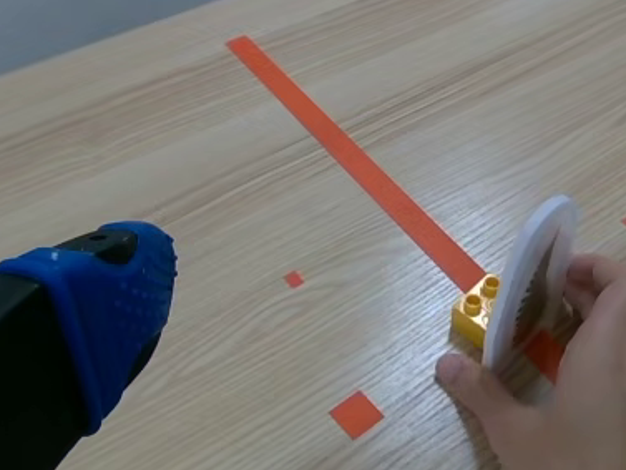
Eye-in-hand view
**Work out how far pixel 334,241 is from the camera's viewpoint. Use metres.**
I'd estimate 0.401 metres.

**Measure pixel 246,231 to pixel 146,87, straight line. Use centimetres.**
Best guess: 17.1 centimetres.

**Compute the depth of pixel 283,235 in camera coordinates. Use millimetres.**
It's roughly 407 millimetres from the lens.

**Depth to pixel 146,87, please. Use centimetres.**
Depth: 51.1 centimetres.

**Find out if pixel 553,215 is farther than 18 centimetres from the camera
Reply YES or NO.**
YES

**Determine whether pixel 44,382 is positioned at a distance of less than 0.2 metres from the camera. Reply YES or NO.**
YES

